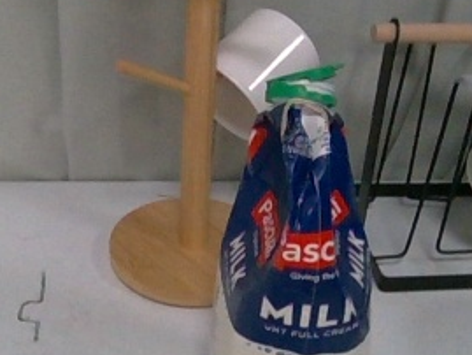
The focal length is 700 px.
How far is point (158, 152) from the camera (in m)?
0.606
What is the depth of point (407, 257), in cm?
53.4
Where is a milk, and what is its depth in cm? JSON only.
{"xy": [295, 297], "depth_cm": 28.4}
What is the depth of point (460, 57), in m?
0.532
